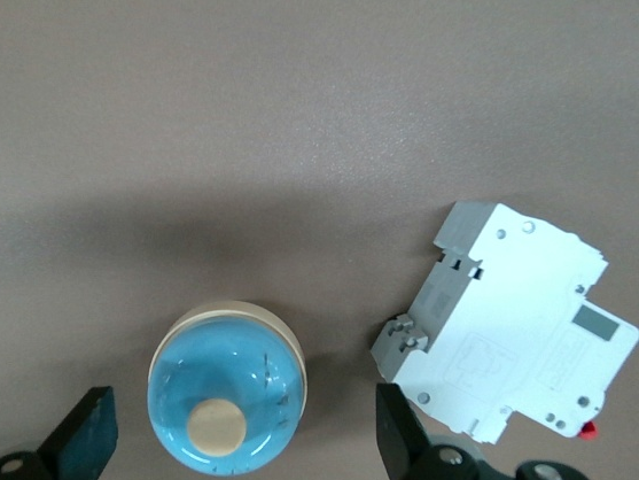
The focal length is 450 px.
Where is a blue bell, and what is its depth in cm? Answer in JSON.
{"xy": [228, 404], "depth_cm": 14.8}
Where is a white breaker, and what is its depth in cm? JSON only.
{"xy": [507, 322], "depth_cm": 14.8}
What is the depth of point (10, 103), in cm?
17.7
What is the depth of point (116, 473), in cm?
19.2
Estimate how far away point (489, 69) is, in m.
0.17
